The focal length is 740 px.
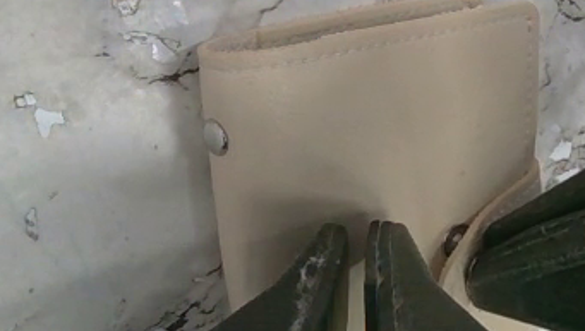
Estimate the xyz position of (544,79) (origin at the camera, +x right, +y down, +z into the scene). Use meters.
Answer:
(0.068, -0.023, 0.192)

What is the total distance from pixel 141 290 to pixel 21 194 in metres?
0.030

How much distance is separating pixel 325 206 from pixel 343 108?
20 millimetres

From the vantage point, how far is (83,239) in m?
0.140

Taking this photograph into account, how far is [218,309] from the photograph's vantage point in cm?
15.8

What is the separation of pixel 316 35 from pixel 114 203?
0.050 meters

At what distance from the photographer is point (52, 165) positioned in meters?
0.134

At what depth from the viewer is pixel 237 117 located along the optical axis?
0.133 m

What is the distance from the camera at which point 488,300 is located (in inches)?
6.12

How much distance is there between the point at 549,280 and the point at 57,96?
0.096 m

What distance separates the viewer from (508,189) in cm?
16.6

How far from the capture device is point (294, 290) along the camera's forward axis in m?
0.106

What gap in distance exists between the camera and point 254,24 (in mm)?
147

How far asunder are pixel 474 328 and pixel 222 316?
0.080 metres

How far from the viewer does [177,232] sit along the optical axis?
0.149 meters

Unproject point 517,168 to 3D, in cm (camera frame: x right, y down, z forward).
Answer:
(5.2, 0.1, 16.6)

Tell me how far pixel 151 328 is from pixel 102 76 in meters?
0.051

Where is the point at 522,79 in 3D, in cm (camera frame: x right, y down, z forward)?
(5.1, -1.9, 15.9)
